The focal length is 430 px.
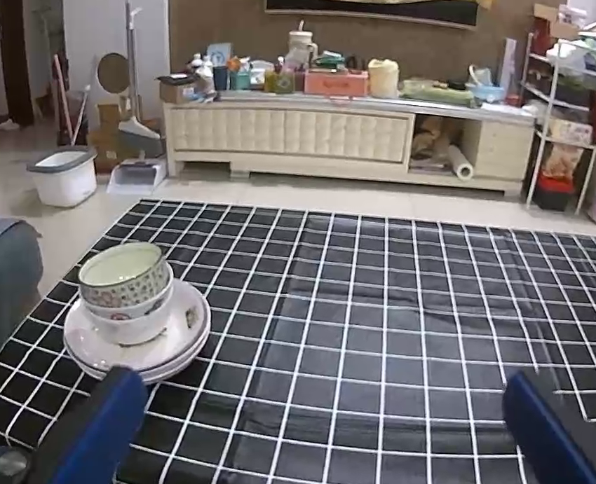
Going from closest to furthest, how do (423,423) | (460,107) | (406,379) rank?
(423,423) → (406,379) → (460,107)

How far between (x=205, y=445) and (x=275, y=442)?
72 millimetres

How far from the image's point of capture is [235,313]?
1.873ft

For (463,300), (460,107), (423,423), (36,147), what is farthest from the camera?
(36,147)

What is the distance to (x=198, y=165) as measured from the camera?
217.6cm

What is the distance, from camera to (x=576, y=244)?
2.414 feet

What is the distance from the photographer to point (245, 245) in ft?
2.35

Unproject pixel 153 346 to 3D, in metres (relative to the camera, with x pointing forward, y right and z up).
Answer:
(0.481, -0.172, -0.123)

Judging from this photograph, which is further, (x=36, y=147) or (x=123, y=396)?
(x=36, y=147)

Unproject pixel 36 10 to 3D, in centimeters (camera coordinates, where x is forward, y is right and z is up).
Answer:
(269.6, -219.6, 191.8)

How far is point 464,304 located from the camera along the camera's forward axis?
1.924 ft

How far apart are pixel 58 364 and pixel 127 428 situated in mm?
462

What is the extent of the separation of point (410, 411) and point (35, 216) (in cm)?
189.2

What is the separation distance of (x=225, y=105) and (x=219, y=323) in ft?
4.90

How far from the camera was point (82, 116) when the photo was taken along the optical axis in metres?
2.16

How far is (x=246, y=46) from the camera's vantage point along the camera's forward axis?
2.02 metres

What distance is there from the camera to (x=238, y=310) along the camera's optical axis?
0.58 meters

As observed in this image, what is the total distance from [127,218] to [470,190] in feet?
5.52

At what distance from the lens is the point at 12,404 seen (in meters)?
0.41

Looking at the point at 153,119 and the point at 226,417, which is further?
the point at 153,119

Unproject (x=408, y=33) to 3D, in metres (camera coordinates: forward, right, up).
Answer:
(1.865, 0.524, 1.020)

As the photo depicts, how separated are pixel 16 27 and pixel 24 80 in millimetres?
481

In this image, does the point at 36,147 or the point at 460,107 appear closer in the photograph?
the point at 460,107
